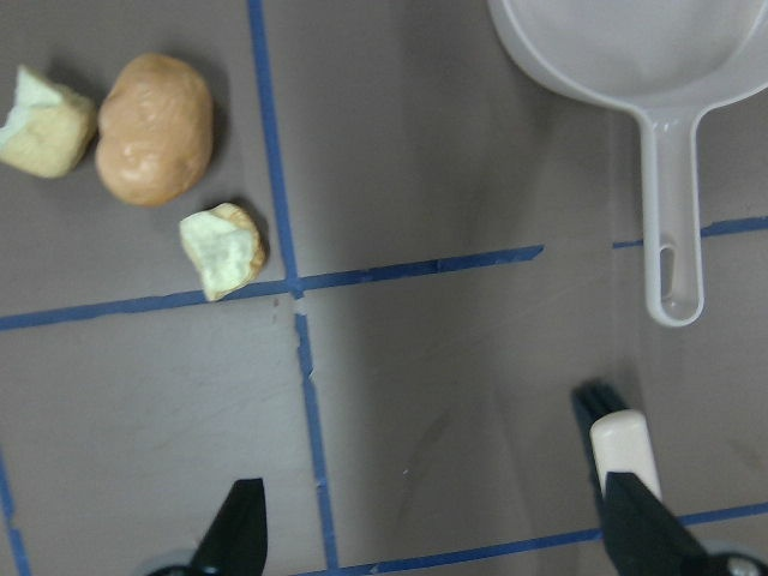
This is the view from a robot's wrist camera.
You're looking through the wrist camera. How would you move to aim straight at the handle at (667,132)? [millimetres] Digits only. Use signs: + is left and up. (-160, 133)
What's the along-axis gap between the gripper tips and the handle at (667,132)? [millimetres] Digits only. 201
